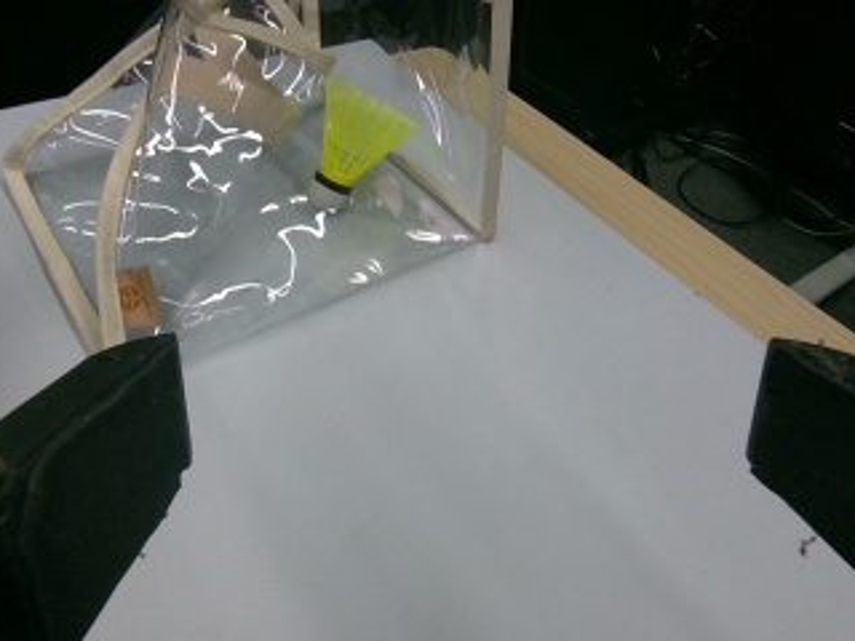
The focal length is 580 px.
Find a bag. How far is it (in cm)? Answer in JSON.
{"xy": [260, 166], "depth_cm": 42.0}
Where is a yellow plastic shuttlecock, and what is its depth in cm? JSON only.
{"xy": [370, 126], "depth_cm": 36.2}
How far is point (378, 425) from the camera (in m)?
0.293
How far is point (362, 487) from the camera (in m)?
0.271
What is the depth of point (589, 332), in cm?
35.1
